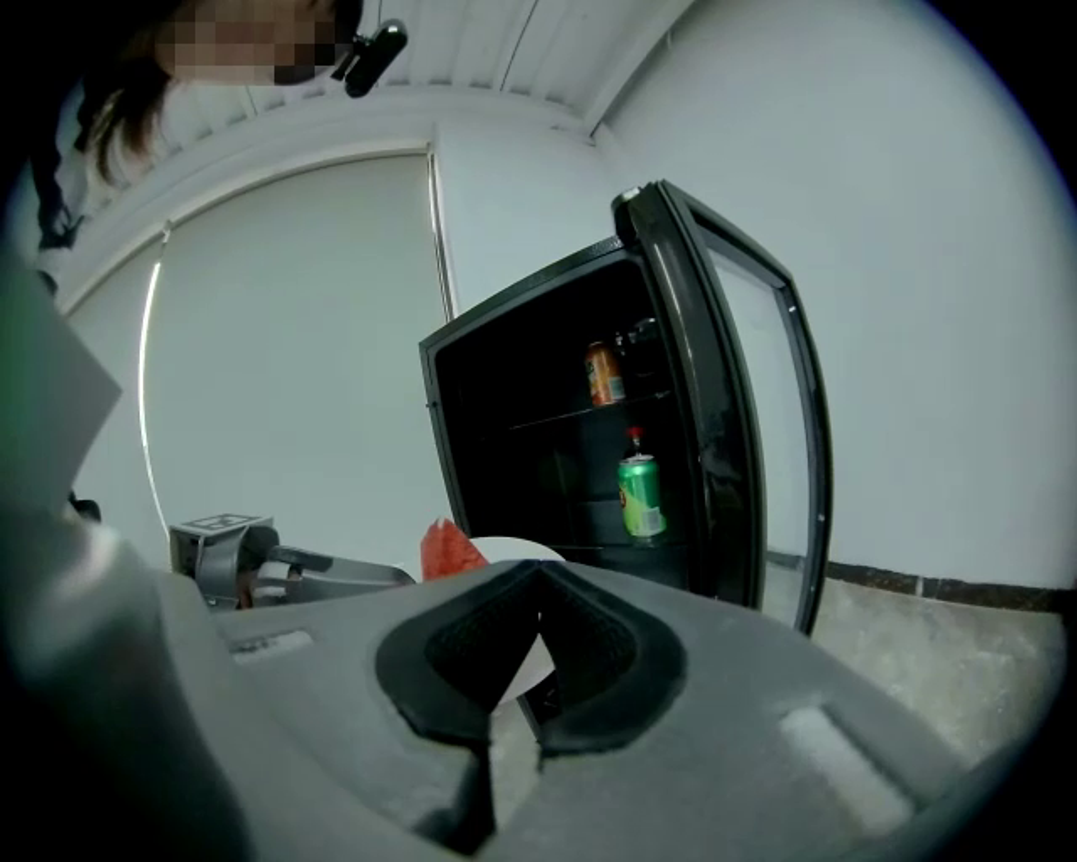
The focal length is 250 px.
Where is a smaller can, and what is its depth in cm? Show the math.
Location: (603, 372)
Opposite edges: (599, 343), (609, 403)
Size in the image = √((609 - 599)² + (403 - 343)²) = 61 px
Physical size ≈ 10.3 cm
Distance = focal length × physical size / size in the image = 250 × 10.3 / 61 = 42.2 cm
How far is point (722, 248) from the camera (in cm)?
19.9
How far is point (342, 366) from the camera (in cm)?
78.4
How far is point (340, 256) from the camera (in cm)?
77.4
